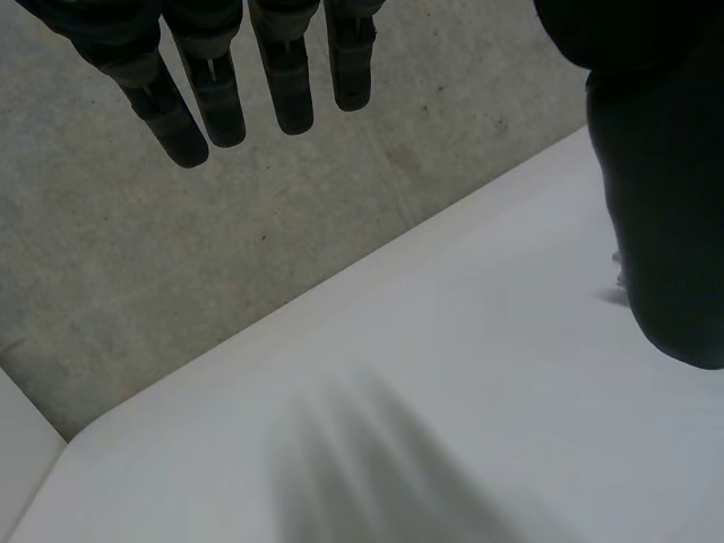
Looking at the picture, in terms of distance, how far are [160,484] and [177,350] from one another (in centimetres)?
28.5

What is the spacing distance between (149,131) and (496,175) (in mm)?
520

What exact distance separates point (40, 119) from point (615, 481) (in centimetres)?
66.0

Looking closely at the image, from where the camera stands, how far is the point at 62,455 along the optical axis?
1.757 feet

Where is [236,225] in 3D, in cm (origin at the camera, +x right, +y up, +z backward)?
(-17.5, 6.9, -61.7)

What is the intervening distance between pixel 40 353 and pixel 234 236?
0.939 feet

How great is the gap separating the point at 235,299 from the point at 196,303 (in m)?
0.053

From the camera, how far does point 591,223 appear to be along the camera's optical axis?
16.29 inches

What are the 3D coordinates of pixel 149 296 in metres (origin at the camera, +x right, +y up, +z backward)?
(-0.287, -0.029, -0.595)

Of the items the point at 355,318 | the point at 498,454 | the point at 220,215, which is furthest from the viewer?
the point at 220,215

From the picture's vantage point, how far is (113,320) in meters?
0.585

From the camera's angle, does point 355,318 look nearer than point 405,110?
Yes

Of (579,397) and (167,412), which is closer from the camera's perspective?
(579,397)

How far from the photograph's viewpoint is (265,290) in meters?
0.643

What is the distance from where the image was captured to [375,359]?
0.370 meters

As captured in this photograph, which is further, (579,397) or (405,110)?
(405,110)

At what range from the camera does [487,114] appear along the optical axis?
0.711 m

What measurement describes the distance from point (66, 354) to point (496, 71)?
2.453 ft

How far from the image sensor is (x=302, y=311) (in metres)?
0.582

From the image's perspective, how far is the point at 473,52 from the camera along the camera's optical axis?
68.6 centimetres

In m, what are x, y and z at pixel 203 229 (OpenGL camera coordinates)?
(-0.218, 0.063, -0.604)

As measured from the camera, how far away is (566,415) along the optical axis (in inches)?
9.02

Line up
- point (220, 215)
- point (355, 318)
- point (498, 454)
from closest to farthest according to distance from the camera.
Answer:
point (498, 454), point (355, 318), point (220, 215)
